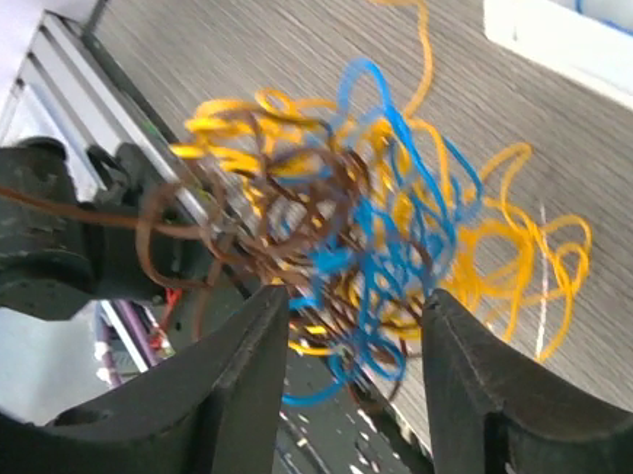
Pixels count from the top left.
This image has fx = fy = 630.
How far is it from the surface at (470, 356) over to the surface at (374, 37)? 282 millimeters
i need the depth for the surface at (72, 400) 516 millimeters
What distance is the surface at (470, 356) from the camera at? 97 millimeters
Find the distance between the surface at (317, 399) and the surface at (72, 400). 259 millimeters
How far away does the surface at (194, 361) sit from the point where this was shot? 99 millimeters
What distance is the surface at (374, 37) from the camera at? 347 millimeters
How far away from the viewer does the surface at (194, 349) sit? 104 millimeters
